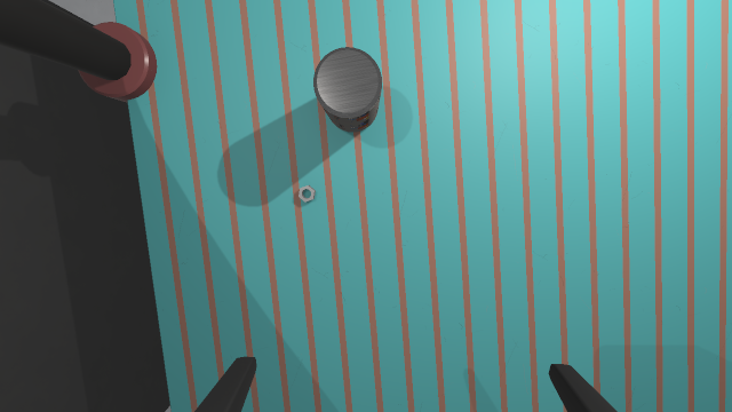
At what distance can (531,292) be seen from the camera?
18.58 inches

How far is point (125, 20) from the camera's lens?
44.2cm

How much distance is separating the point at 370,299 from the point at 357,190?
0.149m

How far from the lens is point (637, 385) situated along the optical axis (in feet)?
1.586

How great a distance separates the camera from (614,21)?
1.445 feet

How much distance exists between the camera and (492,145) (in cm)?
45.5

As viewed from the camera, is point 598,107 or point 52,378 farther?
point 52,378

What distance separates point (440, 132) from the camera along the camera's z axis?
45.3 centimetres

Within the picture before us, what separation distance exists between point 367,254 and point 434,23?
309 millimetres

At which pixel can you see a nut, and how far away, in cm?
[301,193], 45.1 cm

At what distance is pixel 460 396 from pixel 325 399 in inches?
7.41

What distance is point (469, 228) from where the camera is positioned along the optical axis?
1.524 ft

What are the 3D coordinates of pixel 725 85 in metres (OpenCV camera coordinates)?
(0.462, -0.155, 0.447)

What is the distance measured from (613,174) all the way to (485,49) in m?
0.235

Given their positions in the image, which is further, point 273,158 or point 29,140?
point 29,140

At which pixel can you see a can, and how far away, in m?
(349, 88), 0.330 m

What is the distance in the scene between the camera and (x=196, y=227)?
0.465 meters

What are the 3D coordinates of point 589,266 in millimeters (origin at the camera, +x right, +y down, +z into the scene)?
(301, 81, 469)

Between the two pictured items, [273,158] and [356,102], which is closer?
[356,102]
